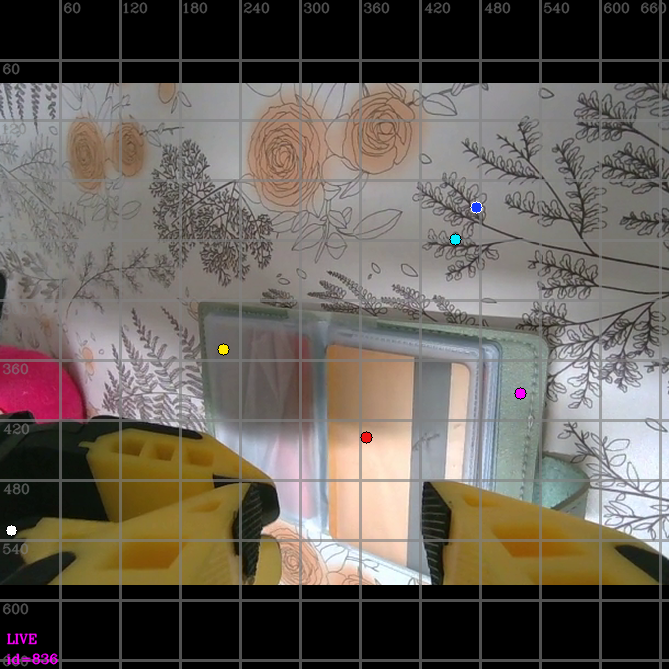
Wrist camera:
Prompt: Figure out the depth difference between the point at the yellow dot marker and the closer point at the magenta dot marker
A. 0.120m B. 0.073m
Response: B. 0.073m

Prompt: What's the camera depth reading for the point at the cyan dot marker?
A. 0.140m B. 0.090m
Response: A. 0.140m

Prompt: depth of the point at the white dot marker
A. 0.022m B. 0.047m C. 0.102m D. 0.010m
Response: C. 0.102m

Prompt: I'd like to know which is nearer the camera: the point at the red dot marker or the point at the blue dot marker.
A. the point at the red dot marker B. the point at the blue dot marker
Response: B. the point at the blue dot marker

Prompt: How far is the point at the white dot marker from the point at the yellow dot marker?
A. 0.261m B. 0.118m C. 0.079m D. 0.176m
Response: B. 0.118m

